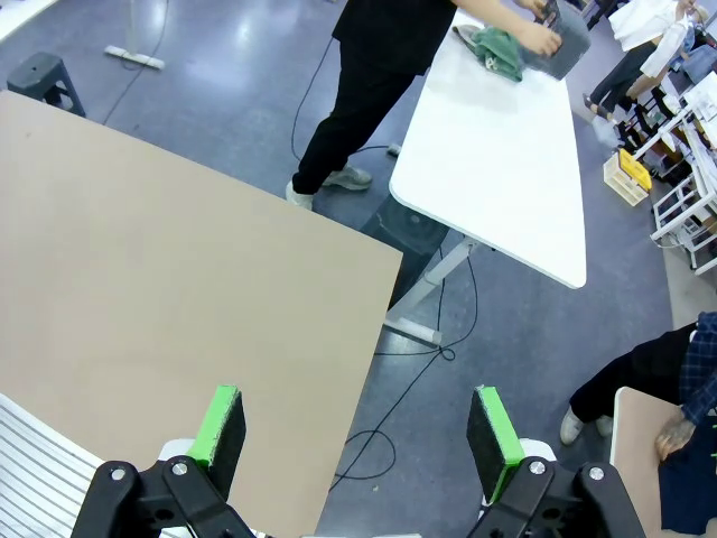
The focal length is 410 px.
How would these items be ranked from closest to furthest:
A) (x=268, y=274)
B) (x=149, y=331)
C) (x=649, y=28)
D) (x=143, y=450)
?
(x=143, y=450)
(x=149, y=331)
(x=268, y=274)
(x=649, y=28)

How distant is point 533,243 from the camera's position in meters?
0.995

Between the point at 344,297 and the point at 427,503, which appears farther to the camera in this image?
the point at 427,503

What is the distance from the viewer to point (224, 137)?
1922mm

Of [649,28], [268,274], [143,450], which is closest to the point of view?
[143,450]

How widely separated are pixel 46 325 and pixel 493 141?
1213 mm

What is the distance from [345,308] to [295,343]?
11.9 cm

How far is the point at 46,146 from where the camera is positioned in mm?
698

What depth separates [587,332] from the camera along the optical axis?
2.110 m

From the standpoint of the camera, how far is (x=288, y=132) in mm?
2048

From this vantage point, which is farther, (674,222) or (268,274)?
(674,222)

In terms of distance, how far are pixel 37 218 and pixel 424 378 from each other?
1.524m

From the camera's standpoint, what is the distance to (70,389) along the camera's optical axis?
542mm

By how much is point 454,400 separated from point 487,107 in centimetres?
120.5

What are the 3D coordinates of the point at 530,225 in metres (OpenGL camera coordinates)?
(0.458, 0.140, -1.019)

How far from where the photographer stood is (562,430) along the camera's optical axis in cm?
175.1

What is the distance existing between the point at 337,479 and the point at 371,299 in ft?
3.211

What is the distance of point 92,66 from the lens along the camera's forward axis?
1.886m

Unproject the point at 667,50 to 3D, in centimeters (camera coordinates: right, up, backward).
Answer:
(254.4, 187.8, -224.9)

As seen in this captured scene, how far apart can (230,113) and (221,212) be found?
4.957 ft

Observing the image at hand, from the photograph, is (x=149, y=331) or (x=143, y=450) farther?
(x=149, y=331)

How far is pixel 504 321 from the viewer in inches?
76.76

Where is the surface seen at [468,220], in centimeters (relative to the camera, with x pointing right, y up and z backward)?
(26.5, 14.0, -95.6)
